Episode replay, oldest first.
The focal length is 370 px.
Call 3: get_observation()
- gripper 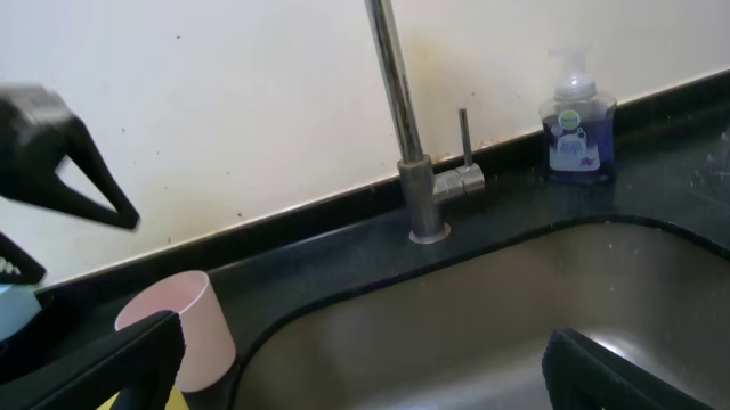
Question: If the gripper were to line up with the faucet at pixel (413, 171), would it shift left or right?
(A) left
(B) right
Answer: (B) right

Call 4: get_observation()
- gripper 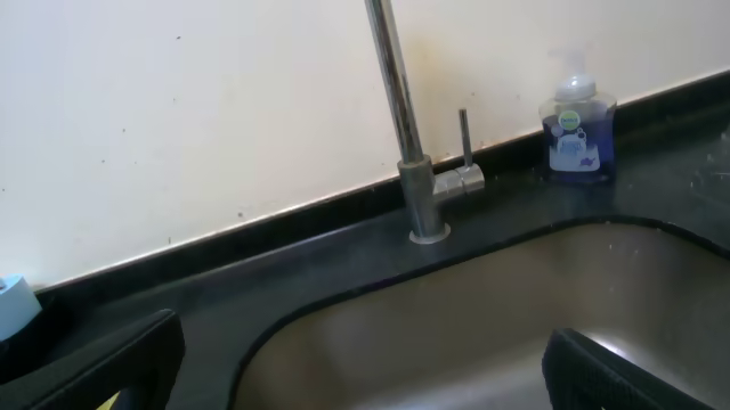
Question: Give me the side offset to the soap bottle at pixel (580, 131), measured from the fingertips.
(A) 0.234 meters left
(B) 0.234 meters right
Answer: (B) 0.234 meters right

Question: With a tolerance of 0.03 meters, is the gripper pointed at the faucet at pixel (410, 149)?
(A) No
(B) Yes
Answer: (A) No

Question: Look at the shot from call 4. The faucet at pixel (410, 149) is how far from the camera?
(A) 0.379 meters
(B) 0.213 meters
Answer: (A) 0.379 meters

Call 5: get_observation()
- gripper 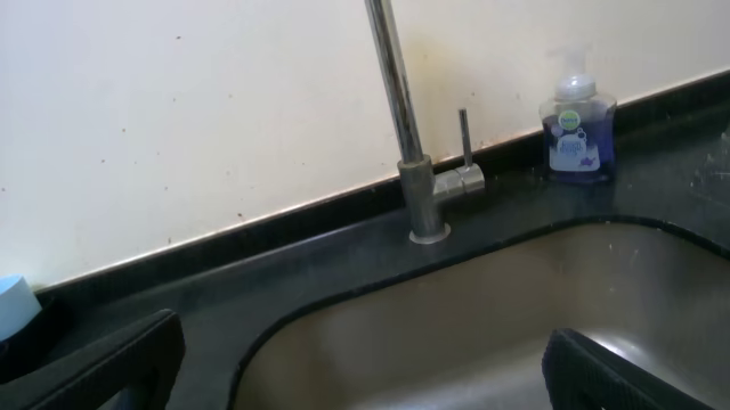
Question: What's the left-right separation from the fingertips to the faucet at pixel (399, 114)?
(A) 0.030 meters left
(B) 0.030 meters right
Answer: (B) 0.030 meters right

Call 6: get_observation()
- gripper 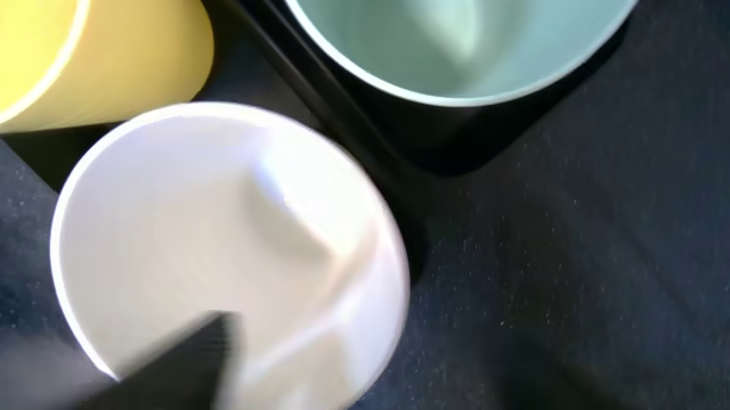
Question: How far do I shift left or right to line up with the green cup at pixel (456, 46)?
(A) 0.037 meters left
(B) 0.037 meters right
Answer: (B) 0.037 meters right

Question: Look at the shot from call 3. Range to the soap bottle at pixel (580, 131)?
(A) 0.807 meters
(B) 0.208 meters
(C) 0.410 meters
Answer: (C) 0.410 meters

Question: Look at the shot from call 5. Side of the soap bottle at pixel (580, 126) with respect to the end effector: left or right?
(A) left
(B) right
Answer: (B) right

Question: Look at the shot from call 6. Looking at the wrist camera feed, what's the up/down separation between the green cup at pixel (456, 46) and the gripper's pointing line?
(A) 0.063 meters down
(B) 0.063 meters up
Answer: (B) 0.063 meters up

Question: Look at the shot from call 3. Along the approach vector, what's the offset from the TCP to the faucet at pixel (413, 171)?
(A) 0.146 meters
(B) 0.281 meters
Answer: (B) 0.281 meters

